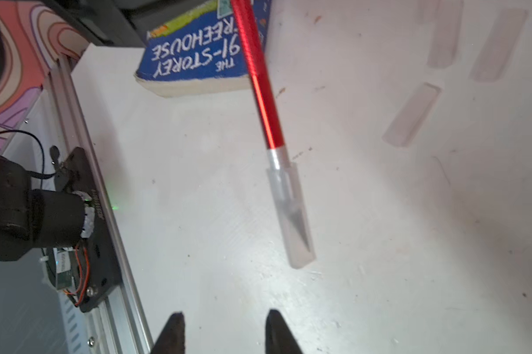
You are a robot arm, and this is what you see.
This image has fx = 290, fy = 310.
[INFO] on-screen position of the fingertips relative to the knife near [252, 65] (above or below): Below.
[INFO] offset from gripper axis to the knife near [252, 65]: 0.9 centimetres to the right; 6.7 centimetres up.
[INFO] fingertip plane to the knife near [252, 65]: 5.5 centimetres.
